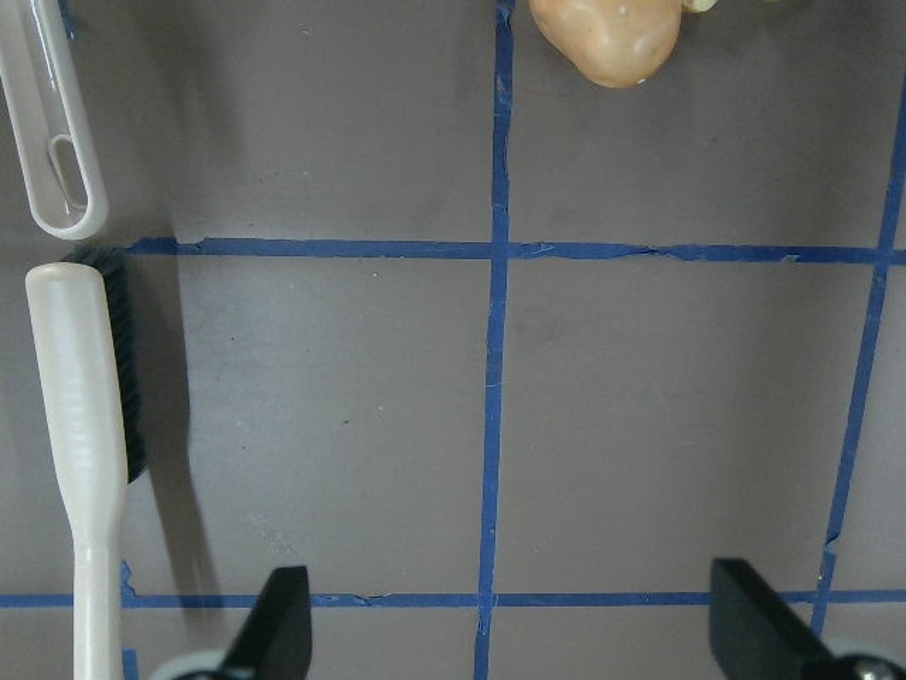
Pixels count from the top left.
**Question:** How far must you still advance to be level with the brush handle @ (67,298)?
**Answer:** Close to 193 mm.

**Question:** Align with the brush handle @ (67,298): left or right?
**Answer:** Going by the photo, left.

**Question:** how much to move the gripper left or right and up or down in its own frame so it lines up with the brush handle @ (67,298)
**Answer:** It's 218 mm left and 63 mm up.

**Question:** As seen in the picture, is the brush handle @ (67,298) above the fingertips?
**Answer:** Yes.

